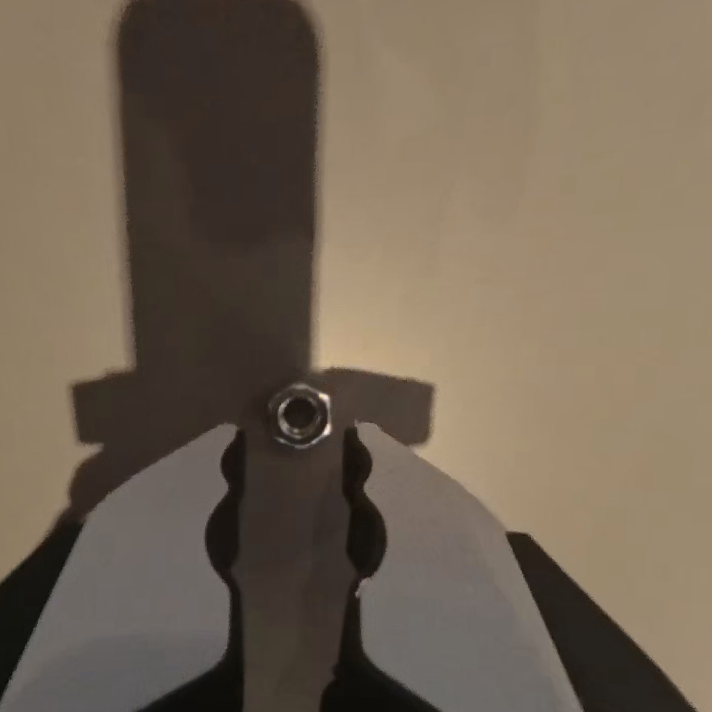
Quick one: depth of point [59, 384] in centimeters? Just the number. 14.8
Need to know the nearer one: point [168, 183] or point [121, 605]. point [121, 605]
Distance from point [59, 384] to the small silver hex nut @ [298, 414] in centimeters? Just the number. 6.6
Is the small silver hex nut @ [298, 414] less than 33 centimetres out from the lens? yep
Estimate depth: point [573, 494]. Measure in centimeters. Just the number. 17.1
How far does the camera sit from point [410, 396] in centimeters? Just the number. 16.2
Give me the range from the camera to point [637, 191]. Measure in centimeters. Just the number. 16.7
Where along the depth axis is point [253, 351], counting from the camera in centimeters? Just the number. 15.5
